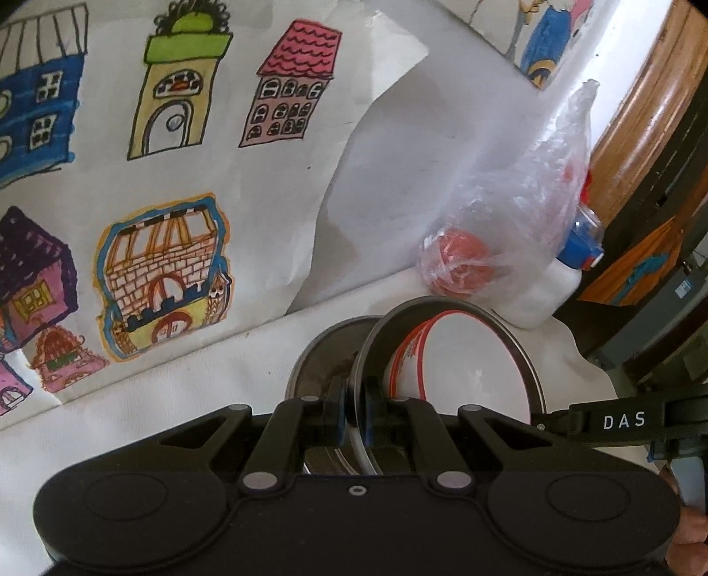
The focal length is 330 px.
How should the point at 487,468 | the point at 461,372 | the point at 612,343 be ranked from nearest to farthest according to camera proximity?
the point at 487,468 < the point at 461,372 < the point at 612,343

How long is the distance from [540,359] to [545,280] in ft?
0.321

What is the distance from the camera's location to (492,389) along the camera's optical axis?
0.167 metres

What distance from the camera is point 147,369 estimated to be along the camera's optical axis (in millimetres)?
182

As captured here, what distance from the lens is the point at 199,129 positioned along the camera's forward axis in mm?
108

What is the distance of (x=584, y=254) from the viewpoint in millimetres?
282

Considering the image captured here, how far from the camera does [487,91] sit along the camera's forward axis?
0.667 feet

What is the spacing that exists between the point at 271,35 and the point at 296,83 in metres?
0.028

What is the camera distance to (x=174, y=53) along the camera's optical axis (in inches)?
2.95

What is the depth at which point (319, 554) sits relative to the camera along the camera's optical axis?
4.1 centimetres

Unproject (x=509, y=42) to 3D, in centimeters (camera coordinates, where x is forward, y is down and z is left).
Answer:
(16.7, -19.6, -11.4)

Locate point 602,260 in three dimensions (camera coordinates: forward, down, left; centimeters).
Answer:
(56.0, -9.9, -52.8)

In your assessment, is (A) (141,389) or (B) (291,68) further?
(A) (141,389)

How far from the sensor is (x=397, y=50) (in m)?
0.118

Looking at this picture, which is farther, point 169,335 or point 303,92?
point 169,335

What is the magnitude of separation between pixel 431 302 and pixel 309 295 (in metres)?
0.120

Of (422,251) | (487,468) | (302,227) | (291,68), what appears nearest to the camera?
(487,468)

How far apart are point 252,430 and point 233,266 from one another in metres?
0.116

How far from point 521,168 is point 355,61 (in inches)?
7.63

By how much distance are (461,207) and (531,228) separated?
0.233ft

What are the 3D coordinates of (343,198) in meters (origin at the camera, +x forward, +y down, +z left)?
(0.209, -0.071, 0.008)

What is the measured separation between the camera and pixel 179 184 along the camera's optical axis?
0.121m

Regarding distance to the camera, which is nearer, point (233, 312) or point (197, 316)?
point (197, 316)
